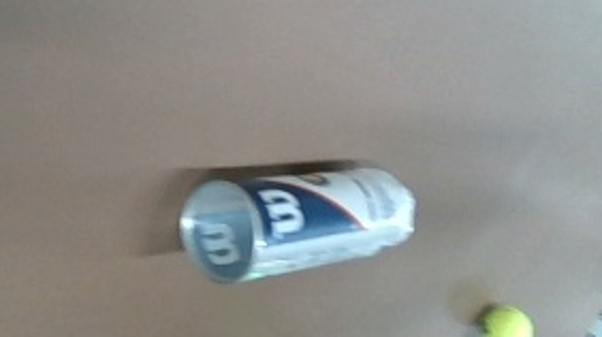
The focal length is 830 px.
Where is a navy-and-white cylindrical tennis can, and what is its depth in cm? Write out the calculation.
Position in the image: (255, 229)
Endpoints: (293, 176), (301, 267)
Span in pixels = √((301 - 293)² + (267 - 176)²) = 91 px
Real span ≈ 7.2 cm
Depth = focal length · real span / span in pixels = 830 · 7.2 / 91 = 65.7 cm
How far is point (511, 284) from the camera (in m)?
1.204
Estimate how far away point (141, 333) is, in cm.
66.7
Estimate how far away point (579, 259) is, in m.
1.364
